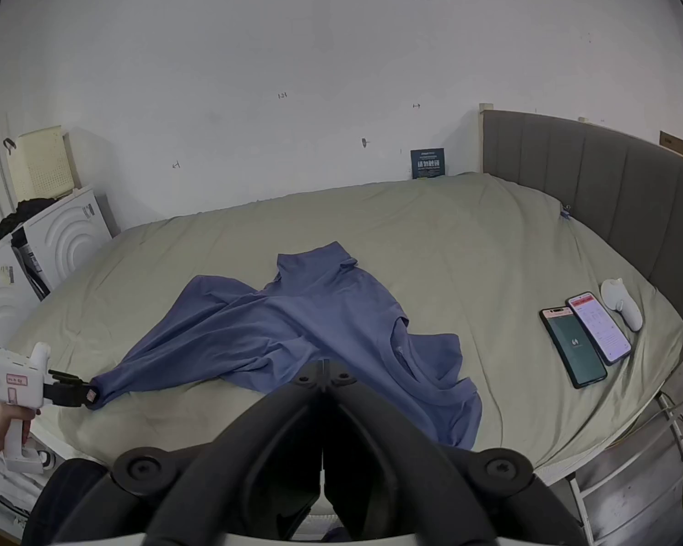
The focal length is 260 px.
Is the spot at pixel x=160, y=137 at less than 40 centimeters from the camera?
no
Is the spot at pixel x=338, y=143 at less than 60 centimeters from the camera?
no
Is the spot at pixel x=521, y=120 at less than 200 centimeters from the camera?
yes
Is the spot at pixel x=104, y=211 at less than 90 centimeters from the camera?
no
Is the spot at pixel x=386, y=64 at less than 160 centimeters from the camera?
yes
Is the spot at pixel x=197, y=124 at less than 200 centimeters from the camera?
yes
